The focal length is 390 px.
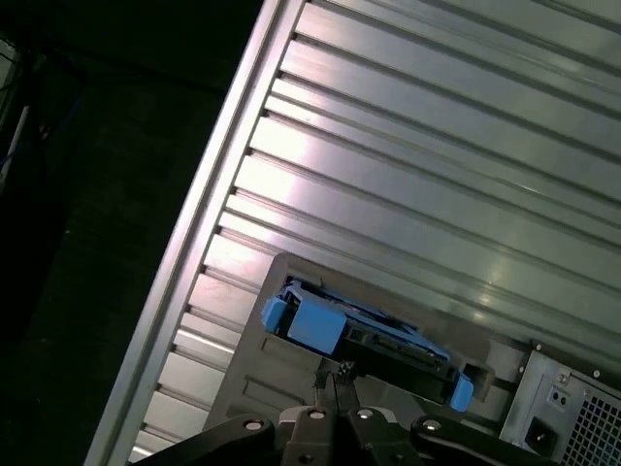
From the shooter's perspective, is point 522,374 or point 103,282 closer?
point 522,374

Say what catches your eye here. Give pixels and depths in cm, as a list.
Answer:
- disk [364,329]: 20.8 cm

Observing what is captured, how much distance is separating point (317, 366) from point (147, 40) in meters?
1.239

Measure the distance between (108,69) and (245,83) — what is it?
1.014 m

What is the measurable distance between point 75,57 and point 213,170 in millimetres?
1086

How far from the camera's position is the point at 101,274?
1.171 meters

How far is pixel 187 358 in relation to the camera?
0.361 m

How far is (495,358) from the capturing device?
36.0cm

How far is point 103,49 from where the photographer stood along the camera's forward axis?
1.193 metres

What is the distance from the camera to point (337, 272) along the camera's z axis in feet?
1.178

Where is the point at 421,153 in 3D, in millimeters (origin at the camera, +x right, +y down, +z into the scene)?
(105, -79, 364)

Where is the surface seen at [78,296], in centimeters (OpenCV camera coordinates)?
(-71.5, 18.2, 116.9)

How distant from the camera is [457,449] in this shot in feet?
0.337

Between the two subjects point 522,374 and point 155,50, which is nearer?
point 522,374

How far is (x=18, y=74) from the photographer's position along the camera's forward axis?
3.427 ft

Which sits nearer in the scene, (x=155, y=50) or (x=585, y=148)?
(x=585, y=148)

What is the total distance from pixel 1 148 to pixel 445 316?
1.210 meters

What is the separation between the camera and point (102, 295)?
116.9 centimetres
